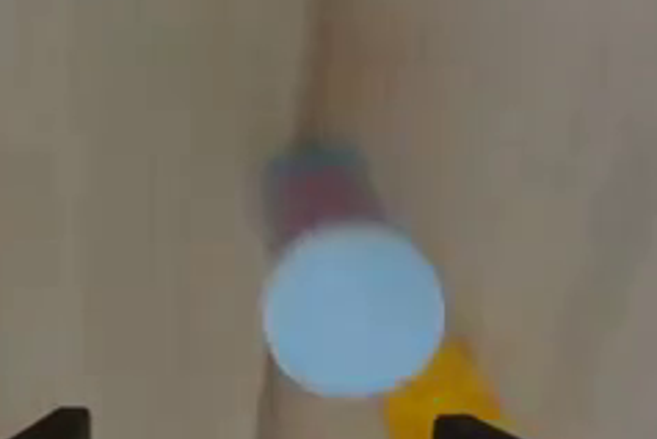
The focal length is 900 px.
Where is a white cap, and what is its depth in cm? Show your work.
Location: (351, 288)
Edge pixels: (263, 310), (443, 310)
Size in the image = 443 - 263 = 180 px
Physical size ≈ 2.5 cm
Depth = focal length * physical size / size in the image = 900 * 2.5 / 180 = 12.5 cm
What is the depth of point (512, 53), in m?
0.17
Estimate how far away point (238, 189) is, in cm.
18.4
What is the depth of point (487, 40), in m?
0.17
